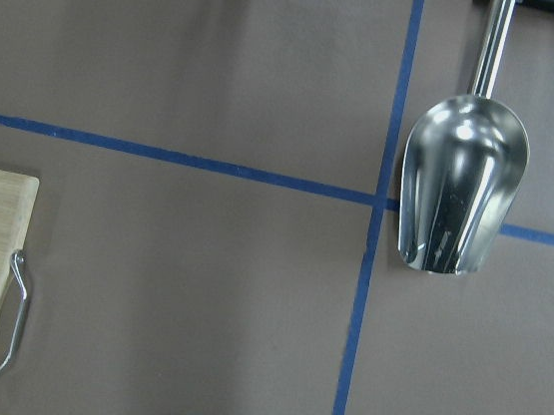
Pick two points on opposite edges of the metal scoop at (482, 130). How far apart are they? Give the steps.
Real span ~ 8.2 cm
Endpoints: (428, 111), (528, 146)
Apparent span = sqrt((528 - 428)**2 + (146 - 111)**2) = 106 px
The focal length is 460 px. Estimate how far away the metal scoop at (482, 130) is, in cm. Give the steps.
Distance from the camera = focal length * real span / apparent span = 460 * 8.2 / 106 = 35.6 cm
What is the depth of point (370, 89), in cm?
41.1
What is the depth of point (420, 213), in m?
0.378
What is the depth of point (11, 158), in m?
0.398
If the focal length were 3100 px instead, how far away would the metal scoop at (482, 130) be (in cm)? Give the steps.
Distance from the camera = focal length * real span / apparent span = 3100 * 8.2 / 106 = 239.8 cm
